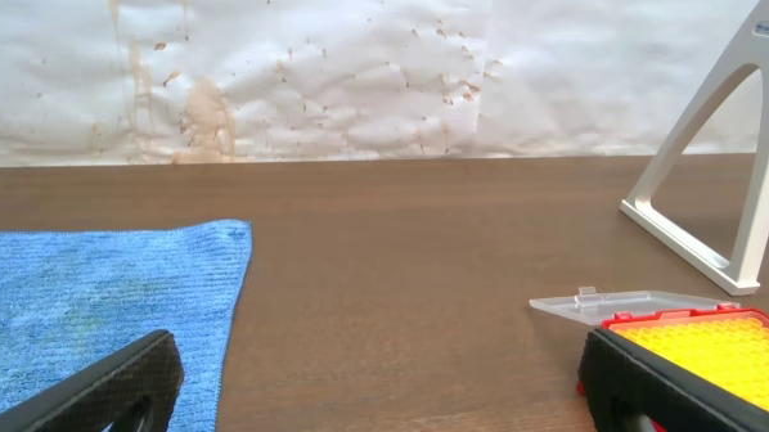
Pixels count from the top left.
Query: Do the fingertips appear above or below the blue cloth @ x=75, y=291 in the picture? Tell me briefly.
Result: In the picture, the fingertips are below the blue cloth @ x=75, y=291.
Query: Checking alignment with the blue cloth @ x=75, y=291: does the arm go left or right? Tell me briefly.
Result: Easy: left.
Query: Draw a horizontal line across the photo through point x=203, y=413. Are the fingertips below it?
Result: No.
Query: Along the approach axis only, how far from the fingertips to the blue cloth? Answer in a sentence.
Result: That'd be 19.1 centimetres.
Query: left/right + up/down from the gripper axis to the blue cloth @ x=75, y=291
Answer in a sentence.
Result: Move the gripper 26.2 centimetres to the left and 14.9 centimetres down.
